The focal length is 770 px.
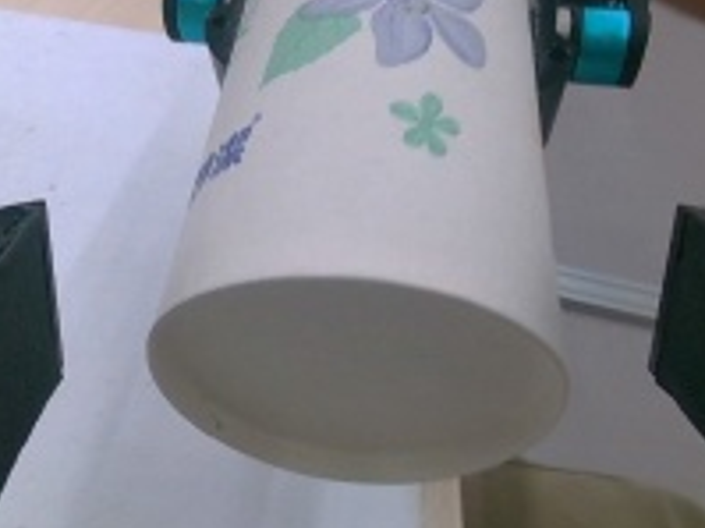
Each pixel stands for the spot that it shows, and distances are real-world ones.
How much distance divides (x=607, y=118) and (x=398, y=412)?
1.889 m

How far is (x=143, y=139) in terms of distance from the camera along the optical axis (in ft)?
1.262

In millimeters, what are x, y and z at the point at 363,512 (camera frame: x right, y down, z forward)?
(3, 79, 250)

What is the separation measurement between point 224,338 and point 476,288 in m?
0.033

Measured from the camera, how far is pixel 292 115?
0.108 m

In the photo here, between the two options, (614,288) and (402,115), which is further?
(614,288)

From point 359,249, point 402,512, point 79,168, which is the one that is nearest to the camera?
point 359,249

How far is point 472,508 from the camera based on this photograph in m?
0.358

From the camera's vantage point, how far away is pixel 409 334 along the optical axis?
0.098 meters

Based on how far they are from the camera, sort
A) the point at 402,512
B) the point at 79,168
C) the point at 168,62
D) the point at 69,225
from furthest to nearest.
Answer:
the point at 168,62, the point at 79,168, the point at 69,225, the point at 402,512

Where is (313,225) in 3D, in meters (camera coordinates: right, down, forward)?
(-0.005, -0.005, 0.095)

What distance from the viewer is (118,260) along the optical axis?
31.6 cm

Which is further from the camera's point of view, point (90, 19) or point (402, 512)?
point (90, 19)

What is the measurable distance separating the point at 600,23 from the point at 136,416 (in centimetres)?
19.1

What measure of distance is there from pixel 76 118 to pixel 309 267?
0.337m

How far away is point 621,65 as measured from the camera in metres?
0.155

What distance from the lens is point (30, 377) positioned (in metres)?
0.091

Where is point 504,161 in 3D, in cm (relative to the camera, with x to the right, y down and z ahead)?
(2.1, -1.4, 11.0)

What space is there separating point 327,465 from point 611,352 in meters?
1.221

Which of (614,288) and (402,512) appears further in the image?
(614,288)

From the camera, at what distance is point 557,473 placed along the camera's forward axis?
38.5 centimetres

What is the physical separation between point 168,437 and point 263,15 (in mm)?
170

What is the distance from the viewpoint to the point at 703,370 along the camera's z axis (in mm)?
99
